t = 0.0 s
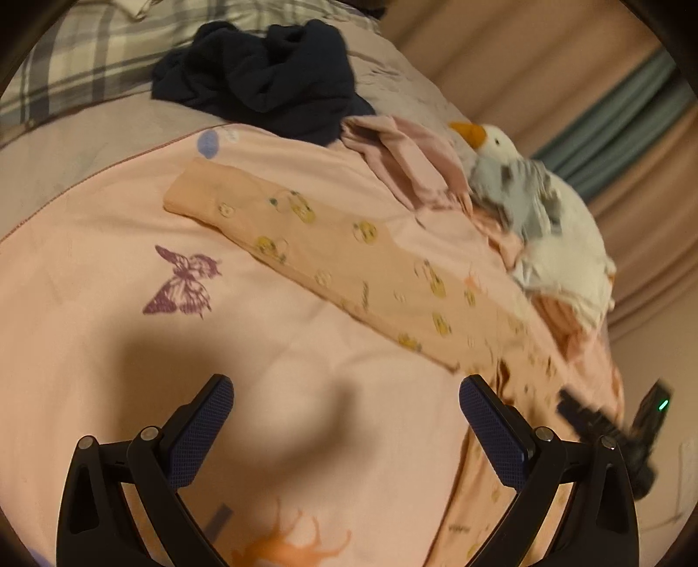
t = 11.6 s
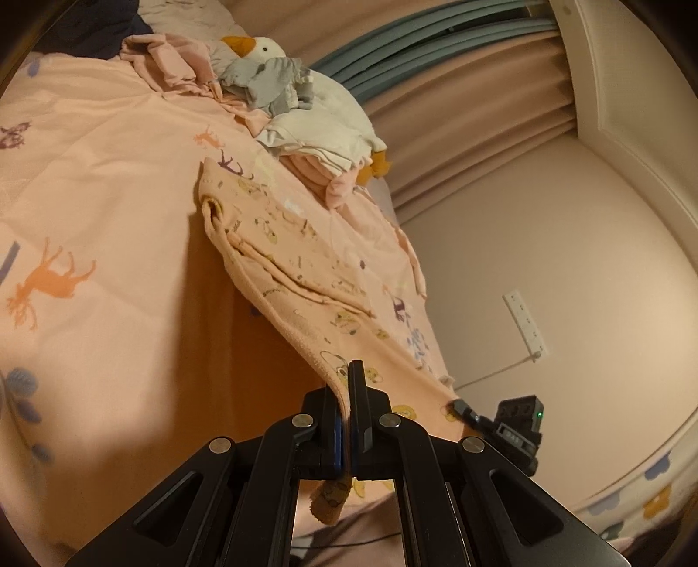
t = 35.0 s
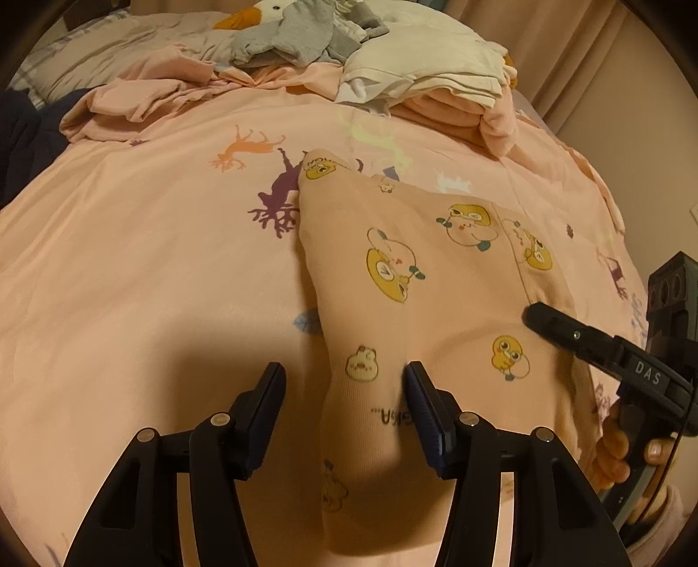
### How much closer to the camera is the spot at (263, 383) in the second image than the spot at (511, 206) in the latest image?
2.1 inches

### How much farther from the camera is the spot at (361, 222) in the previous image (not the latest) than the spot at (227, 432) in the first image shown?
26.6 inches

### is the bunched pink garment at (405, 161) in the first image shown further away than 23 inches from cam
no

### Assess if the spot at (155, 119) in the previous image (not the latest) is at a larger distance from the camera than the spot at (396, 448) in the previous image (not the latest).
yes

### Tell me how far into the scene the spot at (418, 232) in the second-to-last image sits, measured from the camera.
~70.7 inches

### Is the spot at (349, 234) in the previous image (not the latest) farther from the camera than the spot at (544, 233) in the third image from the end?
yes

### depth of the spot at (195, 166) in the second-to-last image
~11.6 inches

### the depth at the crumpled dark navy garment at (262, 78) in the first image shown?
~7.9 inches

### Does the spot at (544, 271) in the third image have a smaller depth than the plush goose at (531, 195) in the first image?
yes

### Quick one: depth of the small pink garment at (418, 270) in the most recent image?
~5.8 inches

